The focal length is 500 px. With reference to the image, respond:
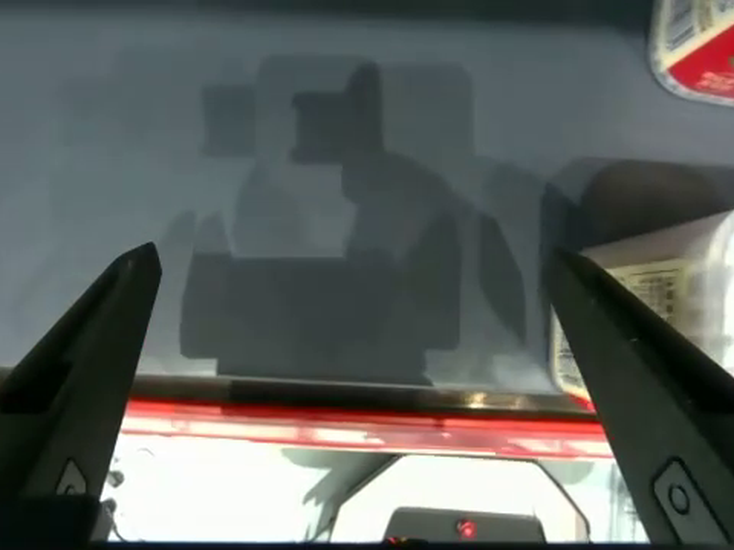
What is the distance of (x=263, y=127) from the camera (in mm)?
174

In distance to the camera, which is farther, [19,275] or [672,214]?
[672,214]

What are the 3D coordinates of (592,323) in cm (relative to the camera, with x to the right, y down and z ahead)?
(4.7, 1.0, 10.8)

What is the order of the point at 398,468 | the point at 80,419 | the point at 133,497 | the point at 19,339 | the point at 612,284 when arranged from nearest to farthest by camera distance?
the point at 80,419, the point at 612,284, the point at 19,339, the point at 398,468, the point at 133,497

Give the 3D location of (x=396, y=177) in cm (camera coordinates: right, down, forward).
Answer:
(1.0, -3.4, 17.7)

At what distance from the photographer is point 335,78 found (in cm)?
17.9

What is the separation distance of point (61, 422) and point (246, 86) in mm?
137

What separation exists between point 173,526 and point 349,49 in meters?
1.143

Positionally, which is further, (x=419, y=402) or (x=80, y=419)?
(x=419, y=402)

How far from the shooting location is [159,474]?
3.362ft

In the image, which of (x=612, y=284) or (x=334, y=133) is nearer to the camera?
(x=612, y=284)

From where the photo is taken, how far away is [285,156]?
0.173 metres

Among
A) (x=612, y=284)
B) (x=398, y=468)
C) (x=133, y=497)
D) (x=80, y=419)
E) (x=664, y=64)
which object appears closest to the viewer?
(x=80, y=419)

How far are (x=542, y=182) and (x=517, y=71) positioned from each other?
0.042 meters

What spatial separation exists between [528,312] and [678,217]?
0.215 ft

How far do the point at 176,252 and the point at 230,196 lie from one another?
1.05 inches

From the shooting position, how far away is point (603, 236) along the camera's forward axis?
0.598 ft

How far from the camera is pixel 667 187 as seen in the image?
7.40 inches

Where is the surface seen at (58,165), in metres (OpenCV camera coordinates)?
(-0.107, -0.038, 0.164)

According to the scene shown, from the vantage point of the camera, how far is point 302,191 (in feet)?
0.565

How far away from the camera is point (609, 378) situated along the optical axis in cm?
10.2

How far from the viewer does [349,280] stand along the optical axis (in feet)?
0.560

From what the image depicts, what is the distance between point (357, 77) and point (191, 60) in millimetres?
59
